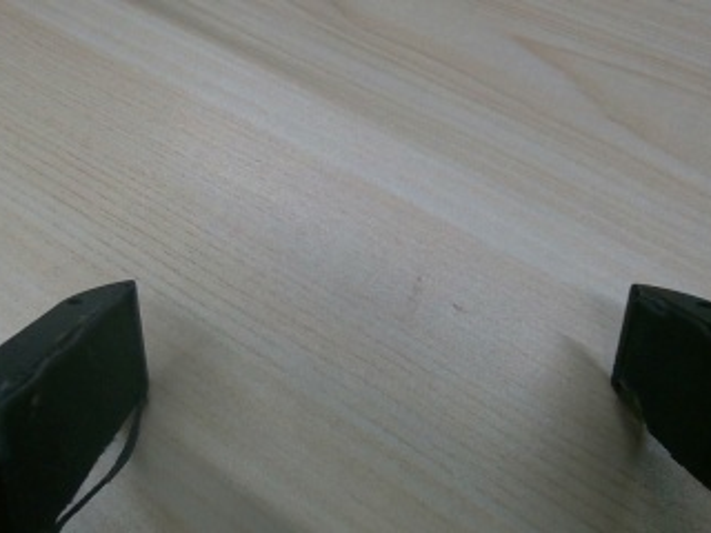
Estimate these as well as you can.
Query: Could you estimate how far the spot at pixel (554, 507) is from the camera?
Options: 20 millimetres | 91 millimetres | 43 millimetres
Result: 91 millimetres
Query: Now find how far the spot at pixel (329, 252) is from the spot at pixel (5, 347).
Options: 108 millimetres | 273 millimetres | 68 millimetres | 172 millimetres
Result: 68 millimetres
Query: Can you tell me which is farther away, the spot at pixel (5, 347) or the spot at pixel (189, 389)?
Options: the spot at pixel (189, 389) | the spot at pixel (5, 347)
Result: the spot at pixel (189, 389)
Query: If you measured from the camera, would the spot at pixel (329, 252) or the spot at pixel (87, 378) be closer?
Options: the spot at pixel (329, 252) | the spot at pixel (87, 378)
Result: the spot at pixel (87, 378)
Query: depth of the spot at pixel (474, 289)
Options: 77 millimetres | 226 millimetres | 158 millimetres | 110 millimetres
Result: 110 millimetres
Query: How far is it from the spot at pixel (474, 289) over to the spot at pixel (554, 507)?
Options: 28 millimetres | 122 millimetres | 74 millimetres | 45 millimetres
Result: 45 millimetres
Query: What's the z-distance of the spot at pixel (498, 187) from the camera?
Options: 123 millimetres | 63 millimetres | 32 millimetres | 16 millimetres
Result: 123 millimetres
